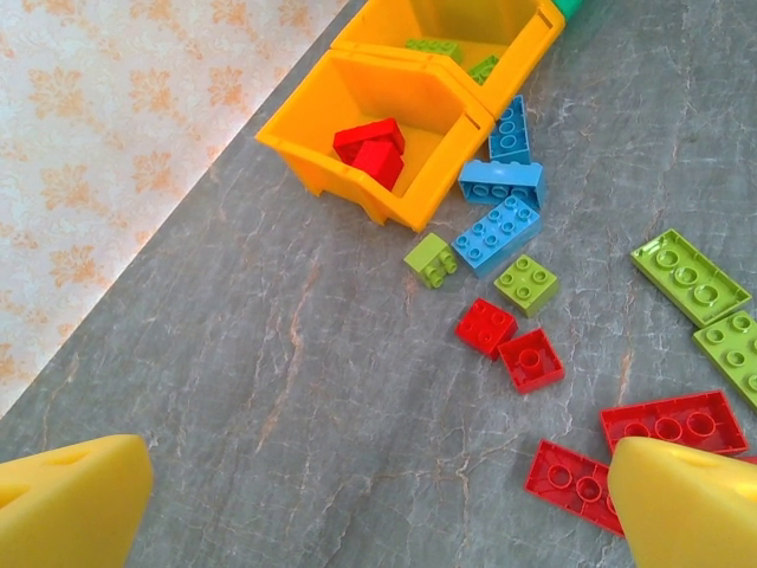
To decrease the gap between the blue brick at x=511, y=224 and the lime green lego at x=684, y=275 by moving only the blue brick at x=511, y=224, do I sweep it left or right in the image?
Right
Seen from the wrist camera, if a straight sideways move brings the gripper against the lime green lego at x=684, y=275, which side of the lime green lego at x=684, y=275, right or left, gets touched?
Left
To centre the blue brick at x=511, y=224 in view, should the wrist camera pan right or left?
Right
